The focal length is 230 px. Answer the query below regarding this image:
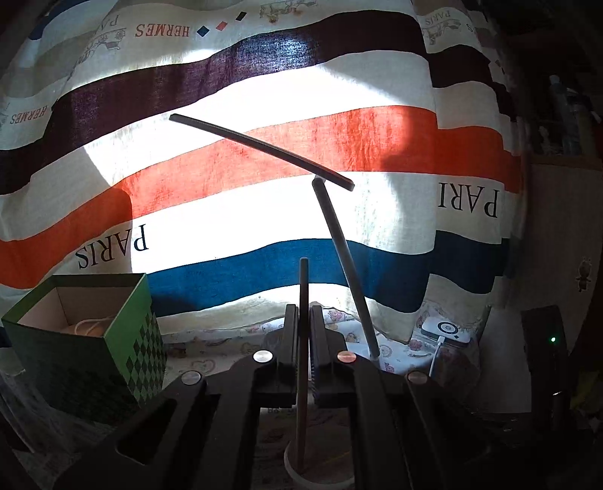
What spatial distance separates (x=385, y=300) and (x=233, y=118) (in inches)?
10.47

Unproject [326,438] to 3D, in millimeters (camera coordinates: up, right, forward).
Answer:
(-244, 35, 229)

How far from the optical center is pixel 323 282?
1.005ft

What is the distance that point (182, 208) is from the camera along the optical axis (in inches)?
10.12

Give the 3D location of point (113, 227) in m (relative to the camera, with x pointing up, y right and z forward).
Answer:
(0.032, -0.251, 0.236)

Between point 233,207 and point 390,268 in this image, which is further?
point 233,207

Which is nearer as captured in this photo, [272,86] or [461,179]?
[272,86]

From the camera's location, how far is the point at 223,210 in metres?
0.262

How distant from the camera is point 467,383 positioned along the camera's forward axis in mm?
320

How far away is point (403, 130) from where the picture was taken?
0.573 ft

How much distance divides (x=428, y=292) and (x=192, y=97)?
427mm

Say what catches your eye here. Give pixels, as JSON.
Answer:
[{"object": "dark chopstick", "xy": [302, 339]}, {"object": "white cup", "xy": [297, 476]}]

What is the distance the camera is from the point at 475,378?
0.303m

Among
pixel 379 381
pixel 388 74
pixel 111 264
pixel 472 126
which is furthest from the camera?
pixel 111 264

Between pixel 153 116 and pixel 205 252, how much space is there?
185mm

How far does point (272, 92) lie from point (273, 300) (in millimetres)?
264

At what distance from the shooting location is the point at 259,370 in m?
0.073

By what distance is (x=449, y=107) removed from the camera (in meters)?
0.214
